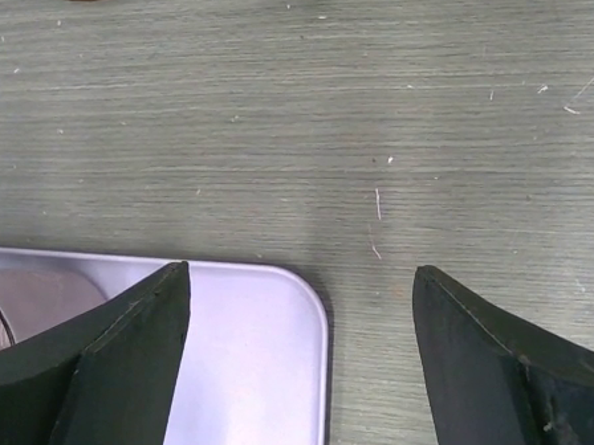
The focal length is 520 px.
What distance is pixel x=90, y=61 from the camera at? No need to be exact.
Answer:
About 0.33m
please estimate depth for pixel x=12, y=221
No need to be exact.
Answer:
About 0.34m
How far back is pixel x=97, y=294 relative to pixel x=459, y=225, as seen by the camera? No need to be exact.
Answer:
About 0.04m
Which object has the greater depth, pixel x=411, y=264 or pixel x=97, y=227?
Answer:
Pixel x=97, y=227
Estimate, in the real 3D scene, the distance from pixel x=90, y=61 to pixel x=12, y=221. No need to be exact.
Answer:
About 0.12m
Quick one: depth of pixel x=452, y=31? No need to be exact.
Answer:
About 0.28m
